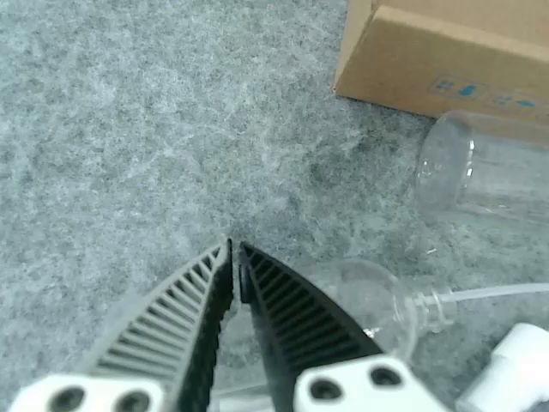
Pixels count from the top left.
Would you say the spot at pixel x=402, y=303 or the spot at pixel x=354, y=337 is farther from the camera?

the spot at pixel x=402, y=303

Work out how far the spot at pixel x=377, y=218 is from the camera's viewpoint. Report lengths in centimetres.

16.0 cm

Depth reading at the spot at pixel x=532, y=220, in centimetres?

15.7 cm

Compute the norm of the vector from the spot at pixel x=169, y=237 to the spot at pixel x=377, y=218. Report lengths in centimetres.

8.5 cm

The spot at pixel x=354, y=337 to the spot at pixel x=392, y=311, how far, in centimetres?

6.4 cm

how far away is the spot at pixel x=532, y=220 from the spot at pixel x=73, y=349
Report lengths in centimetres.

18.6 cm

